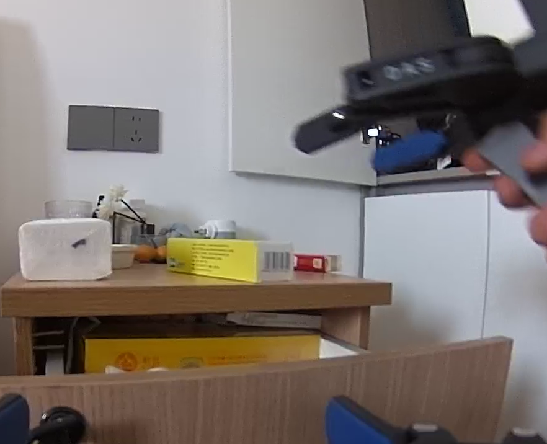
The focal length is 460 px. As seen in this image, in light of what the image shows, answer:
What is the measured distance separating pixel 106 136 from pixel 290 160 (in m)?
0.374

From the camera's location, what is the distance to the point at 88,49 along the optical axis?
31.41 inches

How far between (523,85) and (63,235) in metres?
0.391

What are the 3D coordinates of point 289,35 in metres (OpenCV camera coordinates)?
(0.050, -0.415, 0.967)

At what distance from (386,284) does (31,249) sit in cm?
37.8

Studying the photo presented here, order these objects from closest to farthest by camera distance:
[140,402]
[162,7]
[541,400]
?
[140,402], [541,400], [162,7]

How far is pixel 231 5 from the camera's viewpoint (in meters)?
0.910

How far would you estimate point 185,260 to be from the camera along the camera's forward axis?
53.4cm

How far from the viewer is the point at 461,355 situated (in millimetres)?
318

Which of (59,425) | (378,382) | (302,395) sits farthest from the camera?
(378,382)

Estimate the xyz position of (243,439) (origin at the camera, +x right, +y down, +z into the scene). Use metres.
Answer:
(-0.014, 0.122, 0.239)

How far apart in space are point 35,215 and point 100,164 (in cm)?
15.4

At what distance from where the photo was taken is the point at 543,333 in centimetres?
61.6

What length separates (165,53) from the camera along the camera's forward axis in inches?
34.14

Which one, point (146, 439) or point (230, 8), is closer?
point (146, 439)

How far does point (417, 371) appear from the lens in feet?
0.976

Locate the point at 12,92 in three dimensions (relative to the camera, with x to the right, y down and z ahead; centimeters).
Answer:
(-46.7, -25.9, 73.0)

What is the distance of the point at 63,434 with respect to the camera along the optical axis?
0.595 feet

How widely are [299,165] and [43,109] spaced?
0.524 meters

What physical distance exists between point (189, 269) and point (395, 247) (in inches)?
21.94

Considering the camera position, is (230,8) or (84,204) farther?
(230,8)

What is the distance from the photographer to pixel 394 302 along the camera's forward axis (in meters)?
0.945
